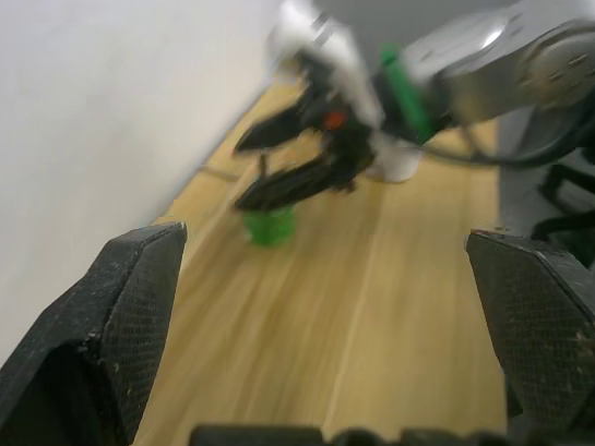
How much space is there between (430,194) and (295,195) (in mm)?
146

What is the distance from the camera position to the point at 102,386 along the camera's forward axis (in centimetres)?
6.4

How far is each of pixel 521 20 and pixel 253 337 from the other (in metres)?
0.249

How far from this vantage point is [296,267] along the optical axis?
0.328 m

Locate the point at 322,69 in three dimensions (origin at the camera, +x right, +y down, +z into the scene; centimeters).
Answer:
(1.4, -8.9, 24.5)

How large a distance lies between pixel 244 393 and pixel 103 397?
209 mm

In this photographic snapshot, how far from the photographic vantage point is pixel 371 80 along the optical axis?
0.273 metres

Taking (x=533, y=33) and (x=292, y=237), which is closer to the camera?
(x=533, y=33)

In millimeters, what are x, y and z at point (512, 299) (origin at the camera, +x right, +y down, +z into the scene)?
(43, 15, 86)

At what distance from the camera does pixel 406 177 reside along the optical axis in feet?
1.285

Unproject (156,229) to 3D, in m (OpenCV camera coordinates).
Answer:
(-0.031, 0.001, 0.093)

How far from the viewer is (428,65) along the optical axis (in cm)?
25.7

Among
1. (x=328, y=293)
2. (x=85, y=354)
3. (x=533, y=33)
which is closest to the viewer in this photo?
(x=85, y=354)

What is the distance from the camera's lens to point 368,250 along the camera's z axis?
0.338 meters

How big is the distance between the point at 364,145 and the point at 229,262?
0.444 ft

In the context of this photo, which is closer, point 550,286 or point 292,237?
point 550,286

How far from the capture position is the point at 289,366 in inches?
10.71

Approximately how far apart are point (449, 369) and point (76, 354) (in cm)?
25.4

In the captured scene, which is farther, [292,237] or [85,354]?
[292,237]

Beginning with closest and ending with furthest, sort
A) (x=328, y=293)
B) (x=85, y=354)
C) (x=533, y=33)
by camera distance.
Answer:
(x=85, y=354), (x=533, y=33), (x=328, y=293)

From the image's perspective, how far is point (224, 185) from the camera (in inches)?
16.10

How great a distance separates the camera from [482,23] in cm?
25.1

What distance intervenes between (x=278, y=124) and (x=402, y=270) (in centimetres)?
14.0
